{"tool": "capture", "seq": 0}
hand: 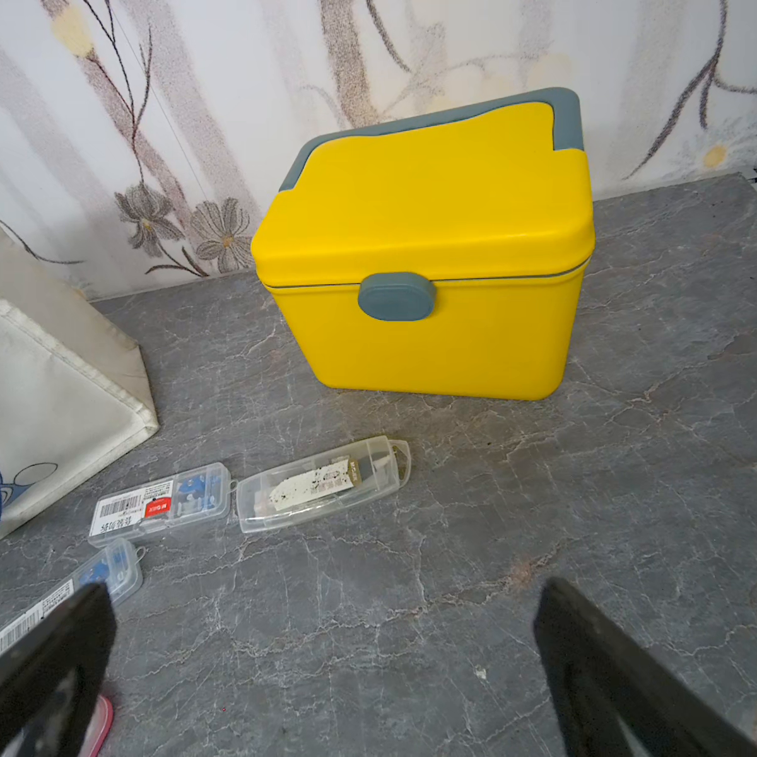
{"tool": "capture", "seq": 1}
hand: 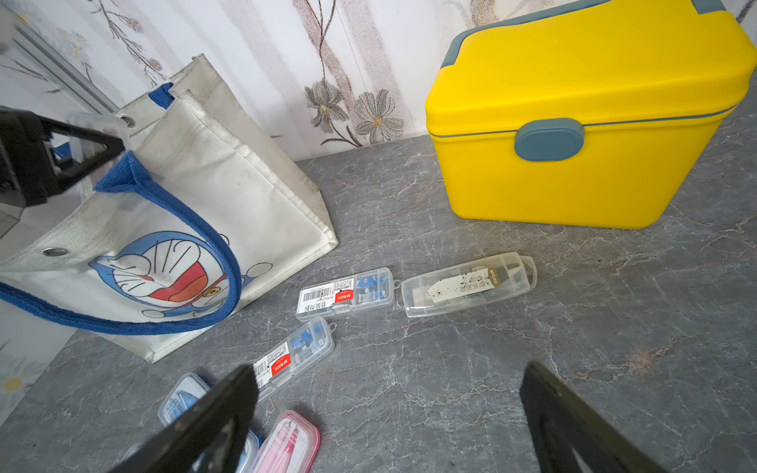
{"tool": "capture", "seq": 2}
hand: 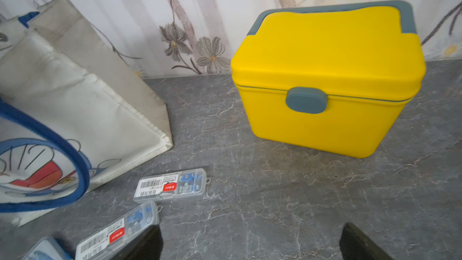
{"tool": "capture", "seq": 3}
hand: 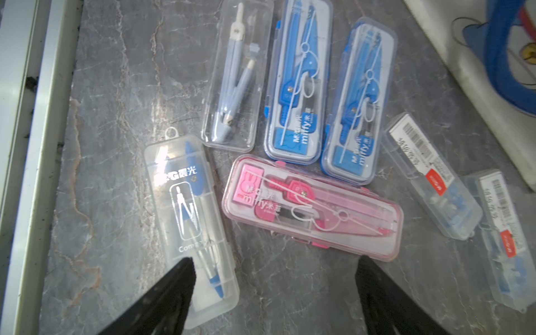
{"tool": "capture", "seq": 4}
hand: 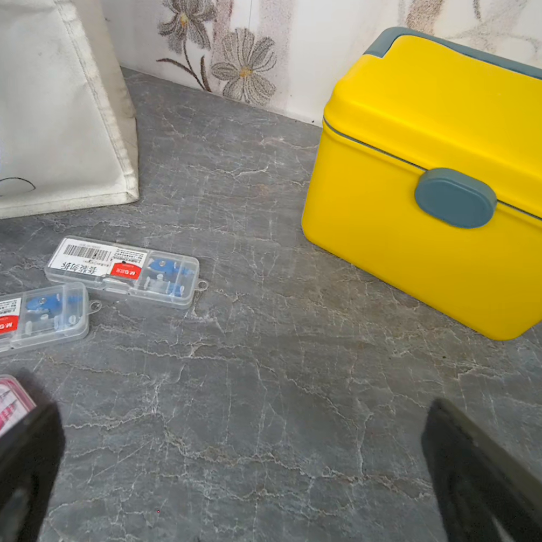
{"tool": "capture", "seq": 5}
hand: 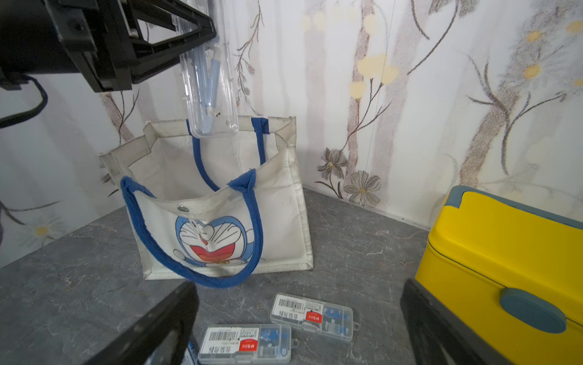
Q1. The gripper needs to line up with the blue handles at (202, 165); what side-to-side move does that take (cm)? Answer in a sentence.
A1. The side-to-side move that centers the gripper on the blue handles at (202, 165) is 19.9 cm to the left.

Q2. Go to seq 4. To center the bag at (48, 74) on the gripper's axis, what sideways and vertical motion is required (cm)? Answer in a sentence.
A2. The sideways and vertical offset from the gripper's axis to the bag at (48, 74) is 14.4 cm to the left and 5.7 cm up.

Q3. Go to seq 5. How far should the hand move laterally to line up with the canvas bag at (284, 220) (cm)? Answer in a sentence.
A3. The TCP must translate sideways to align with the canvas bag at (284, 220), by 2.0 cm to the left.

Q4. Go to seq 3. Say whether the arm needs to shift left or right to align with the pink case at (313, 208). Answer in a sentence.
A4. To bring the tool in line with the pink case at (313, 208), nudge it right.

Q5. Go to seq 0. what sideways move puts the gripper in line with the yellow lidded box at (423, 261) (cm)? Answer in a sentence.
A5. The lateral move that lines the hand up with the yellow lidded box at (423, 261) is 6.0 cm to the right.

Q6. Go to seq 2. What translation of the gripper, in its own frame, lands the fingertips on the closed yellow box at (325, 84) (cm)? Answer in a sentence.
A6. Relative to the jaws and in their own frame, the closed yellow box at (325, 84) is 8.2 cm to the right, 4.6 cm up and 13.3 cm forward.

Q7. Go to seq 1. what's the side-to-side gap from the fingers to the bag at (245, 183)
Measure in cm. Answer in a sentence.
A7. To be in line with the bag at (245, 183), the fingertips should slide 15.5 cm to the left.

